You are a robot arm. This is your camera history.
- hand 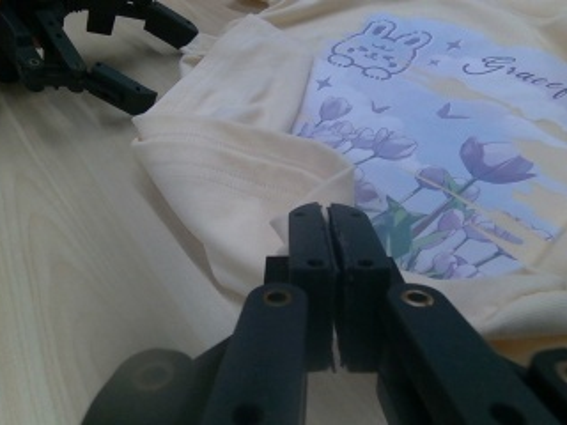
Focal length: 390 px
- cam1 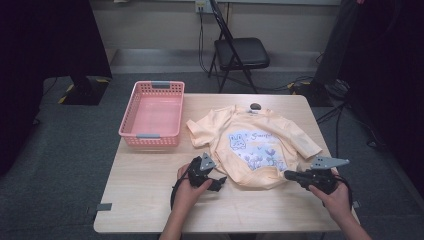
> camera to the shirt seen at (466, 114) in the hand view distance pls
Around 22.3 cm
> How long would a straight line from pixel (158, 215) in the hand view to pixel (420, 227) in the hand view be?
Around 13.4 cm
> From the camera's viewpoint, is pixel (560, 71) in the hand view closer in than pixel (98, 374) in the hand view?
No
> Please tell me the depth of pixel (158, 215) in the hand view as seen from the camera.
Around 20.6 cm
